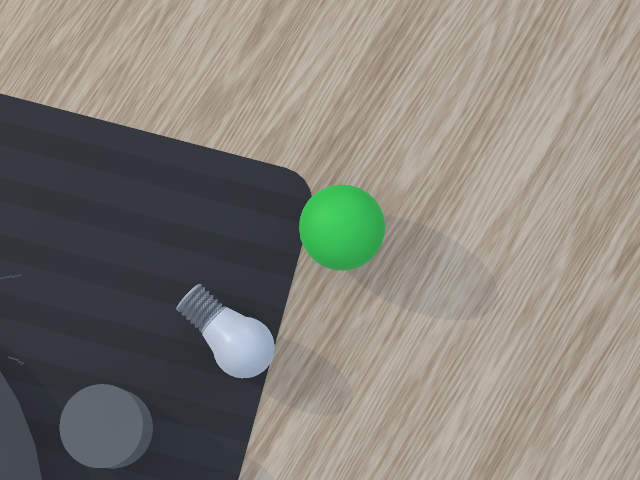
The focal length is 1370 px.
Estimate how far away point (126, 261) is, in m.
0.65
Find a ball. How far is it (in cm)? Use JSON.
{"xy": [342, 227], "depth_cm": 61.2}
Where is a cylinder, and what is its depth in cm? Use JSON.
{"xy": [105, 427], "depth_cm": 60.0}
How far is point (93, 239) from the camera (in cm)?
65.1
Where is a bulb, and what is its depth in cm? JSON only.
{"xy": [229, 334], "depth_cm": 61.8}
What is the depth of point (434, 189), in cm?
65.6
